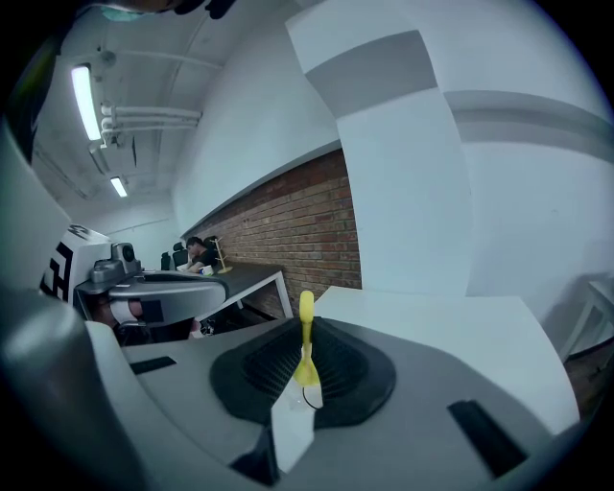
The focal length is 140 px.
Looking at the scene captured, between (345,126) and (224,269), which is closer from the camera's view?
(345,126)

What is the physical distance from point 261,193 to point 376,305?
1.042 metres

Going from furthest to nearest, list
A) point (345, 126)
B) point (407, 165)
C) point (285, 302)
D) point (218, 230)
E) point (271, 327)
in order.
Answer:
point (218, 230) > point (285, 302) > point (345, 126) > point (407, 165) > point (271, 327)

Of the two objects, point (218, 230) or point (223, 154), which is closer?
point (223, 154)

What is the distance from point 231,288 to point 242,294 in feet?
0.321

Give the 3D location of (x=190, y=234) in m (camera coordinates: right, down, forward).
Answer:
(-2.694, -0.274, 2.716)

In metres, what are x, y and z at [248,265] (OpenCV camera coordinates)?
(-0.600, 0.183, 1.356)

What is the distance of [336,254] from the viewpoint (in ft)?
2.710

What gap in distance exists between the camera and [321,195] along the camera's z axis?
77.8 cm

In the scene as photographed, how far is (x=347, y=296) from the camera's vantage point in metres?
0.553

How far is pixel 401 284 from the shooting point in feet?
1.574

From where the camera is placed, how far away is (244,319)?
1605 mm

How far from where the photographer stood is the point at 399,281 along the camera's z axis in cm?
48.3

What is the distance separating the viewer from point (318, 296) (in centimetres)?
99.2

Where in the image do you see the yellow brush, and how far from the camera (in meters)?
[307, 316], 0.098 meters

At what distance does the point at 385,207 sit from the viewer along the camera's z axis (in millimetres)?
453

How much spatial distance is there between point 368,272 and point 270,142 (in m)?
0.862

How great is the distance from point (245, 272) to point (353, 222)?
934mm
